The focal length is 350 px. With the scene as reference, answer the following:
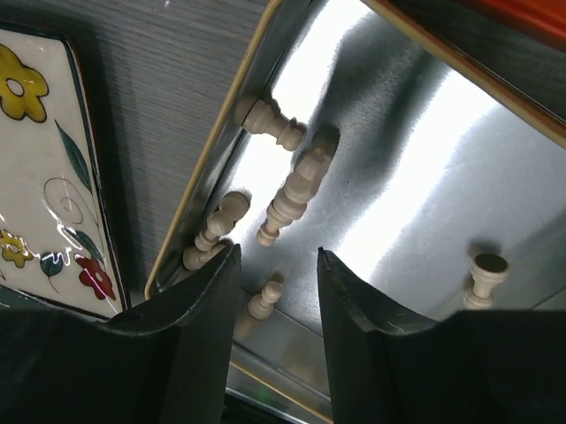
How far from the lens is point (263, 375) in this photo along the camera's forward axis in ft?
0.646

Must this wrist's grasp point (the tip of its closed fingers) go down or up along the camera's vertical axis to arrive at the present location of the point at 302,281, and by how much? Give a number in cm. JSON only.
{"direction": "down", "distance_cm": 2.6}

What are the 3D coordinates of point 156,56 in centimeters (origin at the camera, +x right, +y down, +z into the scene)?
(-6.6, -8.0, 17.6)

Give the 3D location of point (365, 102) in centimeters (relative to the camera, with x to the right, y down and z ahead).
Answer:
(3.7, -5.0, 15.6)

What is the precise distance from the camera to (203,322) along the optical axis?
0.082 meters

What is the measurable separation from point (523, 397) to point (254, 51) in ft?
0.351

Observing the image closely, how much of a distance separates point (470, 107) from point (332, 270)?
95 millimetres

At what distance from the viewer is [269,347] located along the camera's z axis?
0.212m

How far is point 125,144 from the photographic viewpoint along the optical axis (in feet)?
0.689

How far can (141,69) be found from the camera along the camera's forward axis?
0.598ft

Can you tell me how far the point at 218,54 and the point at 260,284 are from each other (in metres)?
0.142

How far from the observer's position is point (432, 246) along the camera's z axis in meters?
0.184

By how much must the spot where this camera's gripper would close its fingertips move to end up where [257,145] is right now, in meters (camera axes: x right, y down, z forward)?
(-0.011, -0.053, 0.032)

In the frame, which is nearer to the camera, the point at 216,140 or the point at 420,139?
the point at 216,140

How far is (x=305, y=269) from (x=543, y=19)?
16.2 centimetres

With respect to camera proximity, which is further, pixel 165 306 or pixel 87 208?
pixel 87 208

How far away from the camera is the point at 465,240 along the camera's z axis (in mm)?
177

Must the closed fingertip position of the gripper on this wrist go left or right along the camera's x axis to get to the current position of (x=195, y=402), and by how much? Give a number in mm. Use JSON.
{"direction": "left", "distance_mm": 17}

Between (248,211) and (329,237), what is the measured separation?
4.9 centimetres

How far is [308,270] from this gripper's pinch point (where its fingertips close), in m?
0.070

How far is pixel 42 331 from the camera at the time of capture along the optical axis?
3.3cm

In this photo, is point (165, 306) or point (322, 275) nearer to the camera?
point (165, 306)

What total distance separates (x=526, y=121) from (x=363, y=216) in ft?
0.318

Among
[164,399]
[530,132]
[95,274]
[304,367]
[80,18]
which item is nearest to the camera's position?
[164,399]

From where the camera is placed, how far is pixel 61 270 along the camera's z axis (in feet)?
0.895

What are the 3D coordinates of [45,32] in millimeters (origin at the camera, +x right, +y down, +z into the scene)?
(-115, -86, 165)

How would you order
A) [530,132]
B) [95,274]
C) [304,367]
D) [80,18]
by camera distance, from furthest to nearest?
[95,274]
[304,367]
[80,18]
[530,132]
